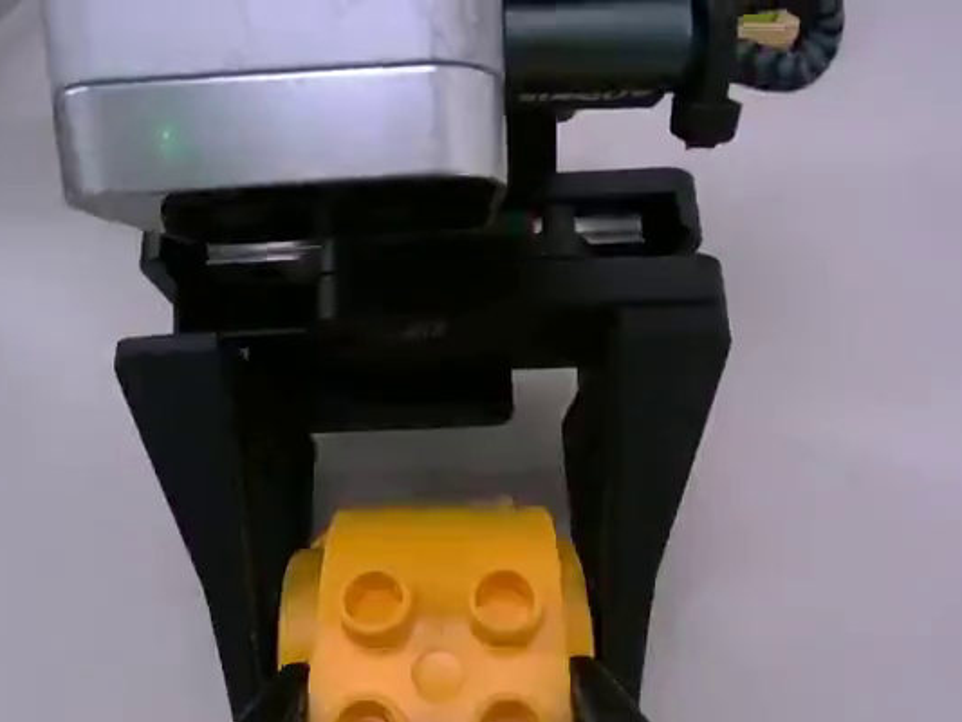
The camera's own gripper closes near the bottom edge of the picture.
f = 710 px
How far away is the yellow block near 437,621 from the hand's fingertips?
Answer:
Around 1.2 centimeters
